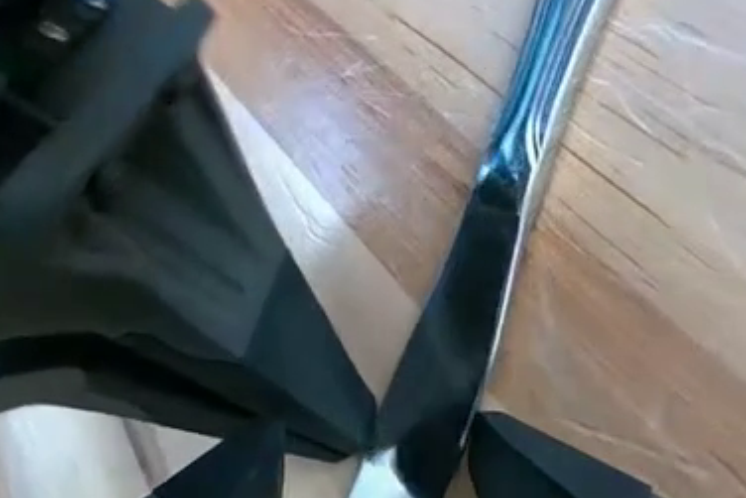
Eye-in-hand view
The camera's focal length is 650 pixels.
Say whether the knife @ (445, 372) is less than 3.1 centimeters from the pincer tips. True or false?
true
